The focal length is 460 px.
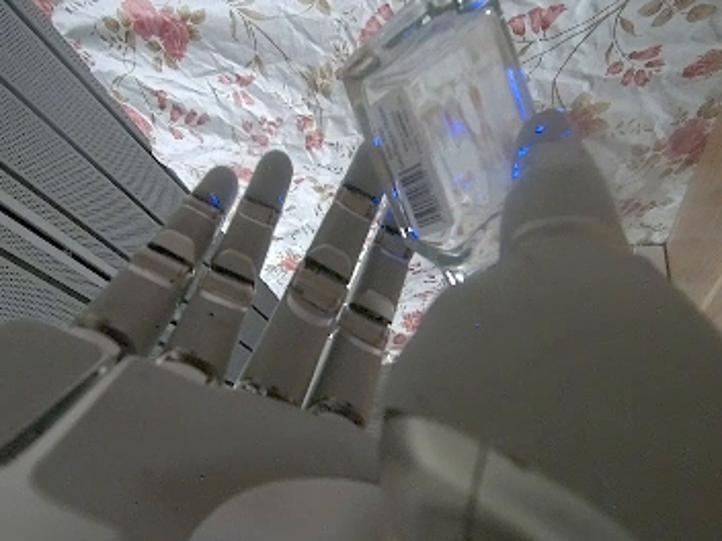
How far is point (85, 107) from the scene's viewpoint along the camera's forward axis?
1.454m

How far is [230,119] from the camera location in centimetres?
69.2

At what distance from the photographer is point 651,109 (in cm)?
61.7

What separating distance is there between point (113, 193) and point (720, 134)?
1601 millimetres

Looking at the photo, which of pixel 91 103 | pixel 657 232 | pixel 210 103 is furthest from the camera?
pixel 91 103

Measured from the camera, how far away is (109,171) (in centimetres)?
152.5

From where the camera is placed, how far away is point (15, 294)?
1223mm

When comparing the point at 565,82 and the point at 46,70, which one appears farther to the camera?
the point at 46,70

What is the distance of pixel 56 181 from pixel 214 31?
3.502 ft

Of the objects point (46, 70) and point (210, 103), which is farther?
point (46, 70)

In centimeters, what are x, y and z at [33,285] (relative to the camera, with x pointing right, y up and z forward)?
(-97.9, -4.2, 127.0)

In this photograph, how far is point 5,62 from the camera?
4.030 ft

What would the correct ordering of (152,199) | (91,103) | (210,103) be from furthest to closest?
1. (152,199)
2. (91,103)
3. (210,103)

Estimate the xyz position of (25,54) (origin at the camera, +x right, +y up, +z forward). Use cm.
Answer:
(-100.5, 59.9, 128.1)

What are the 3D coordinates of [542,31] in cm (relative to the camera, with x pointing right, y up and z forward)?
(19.9, 24.7, 54.6)

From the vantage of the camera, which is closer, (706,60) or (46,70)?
(706,60)

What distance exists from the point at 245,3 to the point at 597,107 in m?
0.456

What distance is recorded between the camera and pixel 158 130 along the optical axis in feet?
2.391

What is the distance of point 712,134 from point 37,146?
1.584 m

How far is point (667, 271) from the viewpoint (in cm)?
85.6

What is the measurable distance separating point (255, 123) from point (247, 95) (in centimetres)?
4.4

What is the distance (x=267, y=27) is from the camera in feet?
1.931

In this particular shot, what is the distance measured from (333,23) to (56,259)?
48.04 inches
